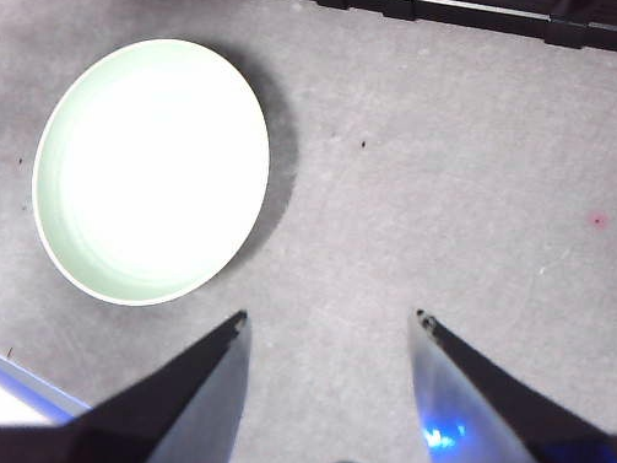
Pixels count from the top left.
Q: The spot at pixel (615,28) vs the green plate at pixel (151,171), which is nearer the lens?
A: The spot at pixel (615,28)
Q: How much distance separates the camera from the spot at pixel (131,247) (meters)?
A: 0.443 meters
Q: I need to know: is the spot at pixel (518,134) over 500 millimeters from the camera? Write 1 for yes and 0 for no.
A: 0
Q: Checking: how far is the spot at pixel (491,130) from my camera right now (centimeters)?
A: 36.0 centimeters
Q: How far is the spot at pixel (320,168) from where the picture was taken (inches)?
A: 15.7 inches
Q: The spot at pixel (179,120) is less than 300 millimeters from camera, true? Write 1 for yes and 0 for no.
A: 0
